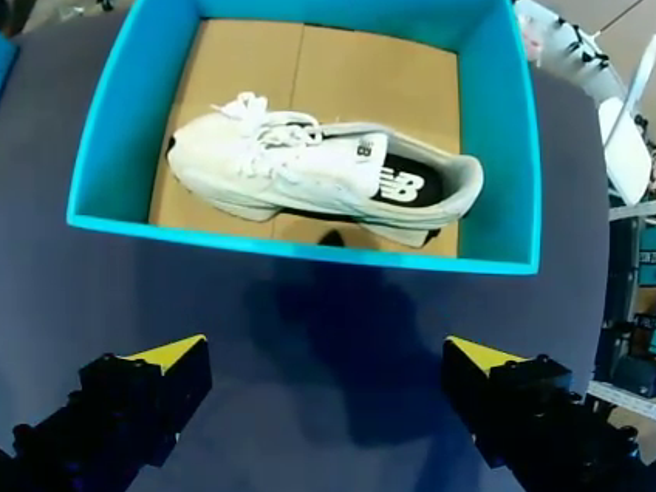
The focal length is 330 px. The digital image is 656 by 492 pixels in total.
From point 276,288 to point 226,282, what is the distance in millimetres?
54

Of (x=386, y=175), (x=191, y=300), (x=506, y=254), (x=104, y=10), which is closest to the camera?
(x=506, y=254)

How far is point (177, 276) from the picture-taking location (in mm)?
332

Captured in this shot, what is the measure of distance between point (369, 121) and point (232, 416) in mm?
378

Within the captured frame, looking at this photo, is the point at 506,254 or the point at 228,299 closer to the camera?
the point at 506,254

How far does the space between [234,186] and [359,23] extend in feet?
0.875

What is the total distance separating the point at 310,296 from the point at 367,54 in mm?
299

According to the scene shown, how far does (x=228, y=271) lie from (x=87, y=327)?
8.20 inches

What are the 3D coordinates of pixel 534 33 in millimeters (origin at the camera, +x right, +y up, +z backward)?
(1042, 1039, -1121)

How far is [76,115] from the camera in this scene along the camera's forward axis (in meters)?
0.320

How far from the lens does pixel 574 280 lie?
38.2cm

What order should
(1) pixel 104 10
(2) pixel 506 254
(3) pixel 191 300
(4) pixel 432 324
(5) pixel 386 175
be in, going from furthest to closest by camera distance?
(1) pixel 104 10, (4) pixel 432 324, (3) pixel 191 300, (5) pixel 386 175, (2) pixel 506 254

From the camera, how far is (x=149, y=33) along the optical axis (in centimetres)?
23.1

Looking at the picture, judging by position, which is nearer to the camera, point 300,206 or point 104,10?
point 300,206

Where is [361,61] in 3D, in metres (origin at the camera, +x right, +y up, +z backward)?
(0.042, 0.227, -0.354)

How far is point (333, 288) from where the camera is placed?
0.347 meters

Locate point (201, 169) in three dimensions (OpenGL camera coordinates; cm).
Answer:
(-11.4, 6.8, -27.2)

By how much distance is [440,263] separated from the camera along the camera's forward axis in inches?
8.45

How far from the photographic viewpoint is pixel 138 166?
28.5 centimetres

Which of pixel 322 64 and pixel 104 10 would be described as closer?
pixel 322 64

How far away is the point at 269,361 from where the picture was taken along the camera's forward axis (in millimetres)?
339

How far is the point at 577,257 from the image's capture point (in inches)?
15.09

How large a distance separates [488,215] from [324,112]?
212 millimetres
